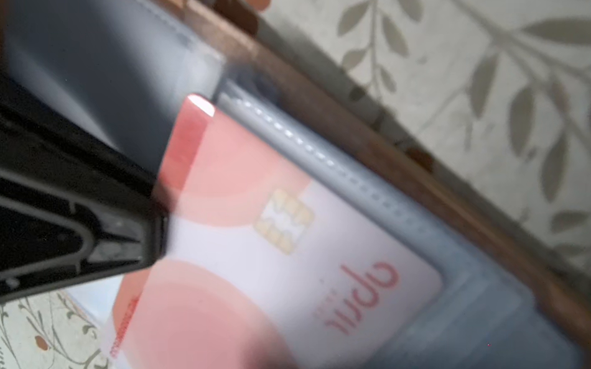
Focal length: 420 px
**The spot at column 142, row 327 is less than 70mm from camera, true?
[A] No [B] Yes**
[A] No

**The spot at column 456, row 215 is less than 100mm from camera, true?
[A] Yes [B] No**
[A] Yes

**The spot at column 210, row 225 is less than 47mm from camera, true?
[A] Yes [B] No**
[B] No

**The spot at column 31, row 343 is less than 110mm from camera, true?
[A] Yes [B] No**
[B] No

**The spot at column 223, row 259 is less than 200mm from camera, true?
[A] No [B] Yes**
[B] Yes

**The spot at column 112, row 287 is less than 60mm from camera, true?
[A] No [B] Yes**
[A] No

